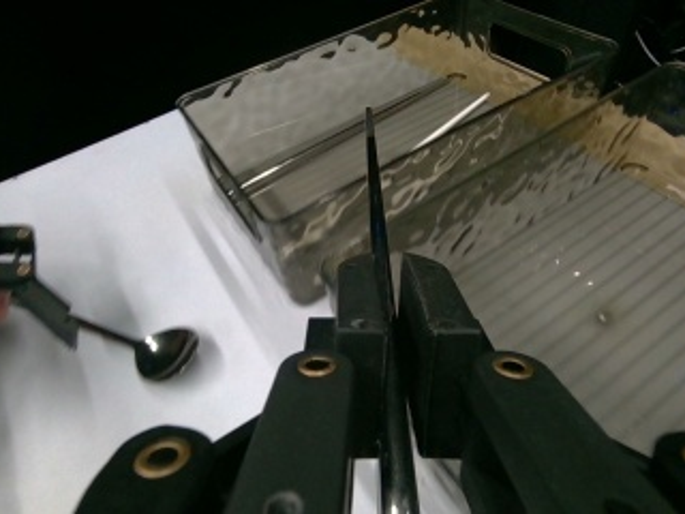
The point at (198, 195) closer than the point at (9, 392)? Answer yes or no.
no

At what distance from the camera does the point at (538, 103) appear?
about 28.7 centimetres

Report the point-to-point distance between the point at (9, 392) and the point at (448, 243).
about 27.3 centimetres

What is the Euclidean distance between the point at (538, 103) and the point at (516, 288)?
about 11.5 centimetres

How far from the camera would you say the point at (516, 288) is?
about 27.6 centimetres

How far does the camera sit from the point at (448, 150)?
about 26.7 centimetres

